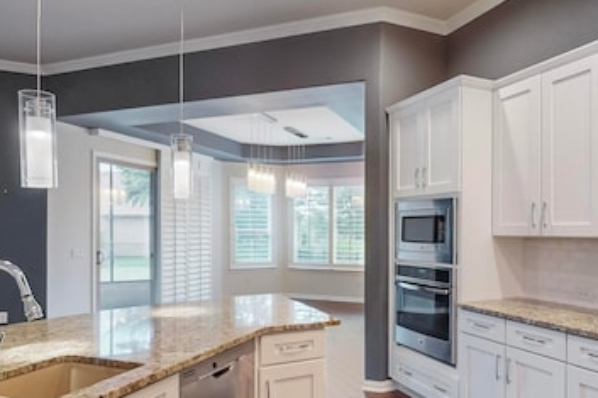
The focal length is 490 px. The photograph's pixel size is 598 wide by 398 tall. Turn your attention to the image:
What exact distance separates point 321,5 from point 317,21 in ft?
0.77

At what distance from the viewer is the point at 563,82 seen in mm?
3008

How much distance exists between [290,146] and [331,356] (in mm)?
4602

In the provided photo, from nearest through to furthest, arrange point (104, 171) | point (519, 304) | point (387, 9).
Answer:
point (519, 304), point (387, 9), point (104, 171)

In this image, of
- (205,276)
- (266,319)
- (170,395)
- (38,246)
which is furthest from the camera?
(205,276)

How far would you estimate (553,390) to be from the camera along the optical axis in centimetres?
258

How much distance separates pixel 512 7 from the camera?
3830 millimetres

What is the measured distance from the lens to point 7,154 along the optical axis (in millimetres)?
4884

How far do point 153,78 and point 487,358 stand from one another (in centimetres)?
380

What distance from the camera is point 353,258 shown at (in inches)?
350

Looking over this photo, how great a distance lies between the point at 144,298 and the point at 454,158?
4.69 meters

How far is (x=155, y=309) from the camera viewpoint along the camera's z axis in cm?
288

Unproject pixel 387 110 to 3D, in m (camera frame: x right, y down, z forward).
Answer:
(0.69, -0.70, 4.10)

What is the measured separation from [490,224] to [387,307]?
1.06 metres

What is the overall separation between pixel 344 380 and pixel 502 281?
1.64 meters

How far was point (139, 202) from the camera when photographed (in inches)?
254

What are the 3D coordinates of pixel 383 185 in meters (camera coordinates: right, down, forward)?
(0.67, -0.10, 4.08)

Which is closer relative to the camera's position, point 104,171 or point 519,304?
point 519,304

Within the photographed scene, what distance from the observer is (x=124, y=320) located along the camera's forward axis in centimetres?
248

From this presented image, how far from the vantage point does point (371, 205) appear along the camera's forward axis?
13.4 feet

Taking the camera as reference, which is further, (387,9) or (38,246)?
(38,246)

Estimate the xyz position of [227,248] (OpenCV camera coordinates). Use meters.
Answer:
(-1.31, 0.90, 8.64)

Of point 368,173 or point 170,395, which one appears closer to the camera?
point 170,395
